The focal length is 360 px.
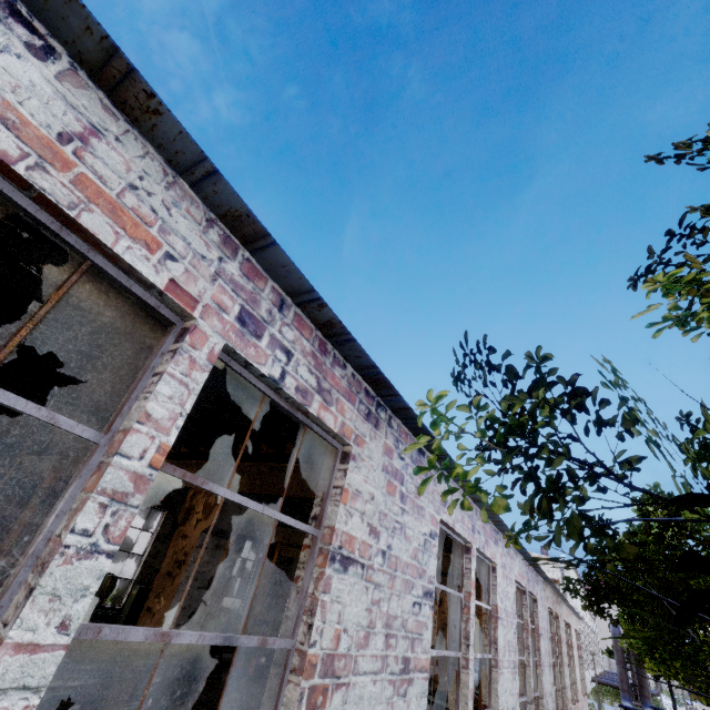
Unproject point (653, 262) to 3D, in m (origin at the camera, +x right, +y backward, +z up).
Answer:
(3.53, -4.19, 1.09)

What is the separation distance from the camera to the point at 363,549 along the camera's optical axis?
3.42m

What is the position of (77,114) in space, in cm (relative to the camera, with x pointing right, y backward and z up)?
(-140, -179, 121)

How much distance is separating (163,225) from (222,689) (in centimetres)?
1365

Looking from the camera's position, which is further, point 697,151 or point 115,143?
point 697,151

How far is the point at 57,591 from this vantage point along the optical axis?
4.85 ft

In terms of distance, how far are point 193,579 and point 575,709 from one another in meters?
20.7

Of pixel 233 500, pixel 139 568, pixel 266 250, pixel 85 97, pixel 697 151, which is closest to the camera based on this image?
pixel 85 97

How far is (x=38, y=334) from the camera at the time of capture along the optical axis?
381 centimetres

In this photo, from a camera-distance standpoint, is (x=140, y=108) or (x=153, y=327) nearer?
(x=140, y=108)

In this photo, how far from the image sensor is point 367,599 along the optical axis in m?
3.37

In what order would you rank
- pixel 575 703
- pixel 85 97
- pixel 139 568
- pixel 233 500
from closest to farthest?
pixel 85 97 → pixel 233 500 → pixel 139 568 → pixel 575 703

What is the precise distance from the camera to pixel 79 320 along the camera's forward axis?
3260mm

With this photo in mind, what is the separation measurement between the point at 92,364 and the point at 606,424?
527 centimetres

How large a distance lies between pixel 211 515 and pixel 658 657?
431 inches

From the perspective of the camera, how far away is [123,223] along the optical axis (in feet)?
6.26

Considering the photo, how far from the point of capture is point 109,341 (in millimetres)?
3453

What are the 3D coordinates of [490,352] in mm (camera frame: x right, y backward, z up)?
(1237, -3230, 25)

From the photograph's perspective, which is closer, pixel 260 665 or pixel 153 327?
pixel 153 327

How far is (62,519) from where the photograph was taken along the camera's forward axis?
5.32ft

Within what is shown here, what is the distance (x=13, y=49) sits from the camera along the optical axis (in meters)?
1.60

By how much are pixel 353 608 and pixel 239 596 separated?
30722mm

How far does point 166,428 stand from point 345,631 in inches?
95.5
